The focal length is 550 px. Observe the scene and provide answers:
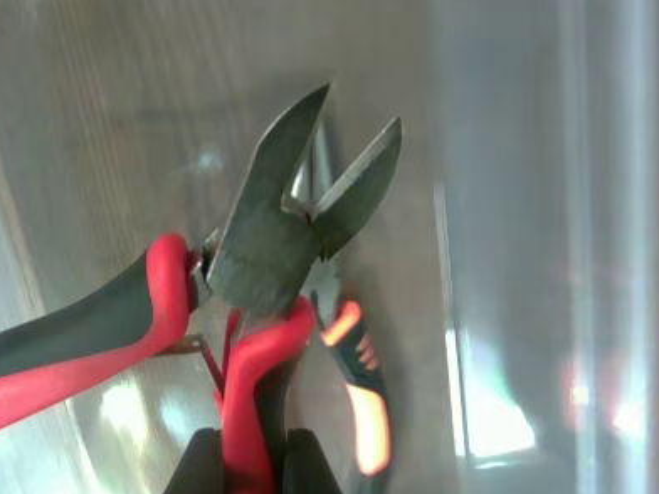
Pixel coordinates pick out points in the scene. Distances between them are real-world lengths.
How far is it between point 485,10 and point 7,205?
186 millimetres

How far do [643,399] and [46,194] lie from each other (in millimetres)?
251

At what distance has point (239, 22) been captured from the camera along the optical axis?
0.188 m

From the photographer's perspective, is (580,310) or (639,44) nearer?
(639,44)

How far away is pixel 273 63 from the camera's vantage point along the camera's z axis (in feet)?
0.632

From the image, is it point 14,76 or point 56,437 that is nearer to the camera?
point 14,76

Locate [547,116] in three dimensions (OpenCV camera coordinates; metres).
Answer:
(0.076, -0.046, 0.207)

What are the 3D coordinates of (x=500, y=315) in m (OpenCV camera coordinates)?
(0.065, 0.027, 0.224)

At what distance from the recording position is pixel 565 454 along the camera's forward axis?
242mm

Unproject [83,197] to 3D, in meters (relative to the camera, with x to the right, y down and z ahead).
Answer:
(-0.093, -0.019, 0.196)

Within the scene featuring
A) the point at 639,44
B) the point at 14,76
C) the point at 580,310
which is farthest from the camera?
the point at 580,310

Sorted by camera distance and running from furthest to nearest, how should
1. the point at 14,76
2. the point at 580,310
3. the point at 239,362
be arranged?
the point at 580,310, the point at 14,76, the point at 239,362

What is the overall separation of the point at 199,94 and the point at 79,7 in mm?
51

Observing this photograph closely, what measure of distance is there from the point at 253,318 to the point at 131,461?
184 millimetres

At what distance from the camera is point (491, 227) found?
8.45 inches

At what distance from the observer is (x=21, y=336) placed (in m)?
0.074

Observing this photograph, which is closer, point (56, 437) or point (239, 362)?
point (239, 362)

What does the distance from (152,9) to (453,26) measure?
0.104 m

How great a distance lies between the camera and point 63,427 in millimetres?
218

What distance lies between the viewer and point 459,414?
231mm

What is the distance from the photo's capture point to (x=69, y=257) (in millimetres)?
201

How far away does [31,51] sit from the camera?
0.182 meters

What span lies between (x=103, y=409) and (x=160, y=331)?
17.0cm
